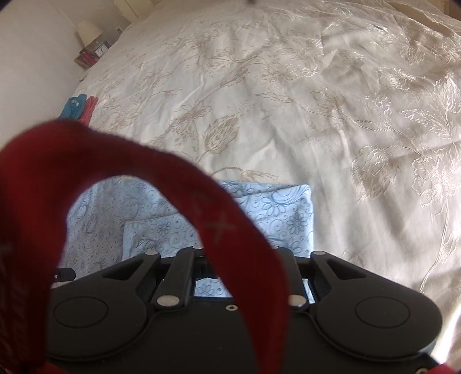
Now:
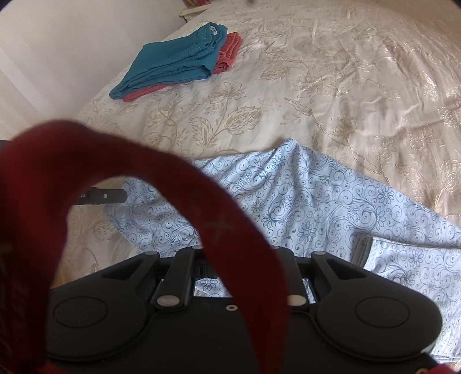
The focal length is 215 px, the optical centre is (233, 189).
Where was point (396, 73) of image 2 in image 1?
[189, 69]
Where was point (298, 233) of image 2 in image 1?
[98, 236]
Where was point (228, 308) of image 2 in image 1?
on the gripper
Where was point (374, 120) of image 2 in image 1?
[150, 128]
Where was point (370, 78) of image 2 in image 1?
[161, 90]
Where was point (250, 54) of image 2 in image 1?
[97, 113]
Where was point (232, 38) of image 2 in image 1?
[89, 103]
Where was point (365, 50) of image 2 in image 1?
[172, 62]
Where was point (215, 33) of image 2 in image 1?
[77, 104]
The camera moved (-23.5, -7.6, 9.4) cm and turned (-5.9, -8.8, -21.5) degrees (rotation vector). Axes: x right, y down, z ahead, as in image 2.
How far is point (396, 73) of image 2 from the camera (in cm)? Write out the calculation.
Same point in image 1: (189, 69)
Lens distortion: too large to triangulate
Depth by eye ≈ 27.0 cm
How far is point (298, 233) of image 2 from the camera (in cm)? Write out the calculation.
Same point in image 1: (98, 236)
Lens distortion: too large to triangulate
Depth by eye ≈ 21.2 cm
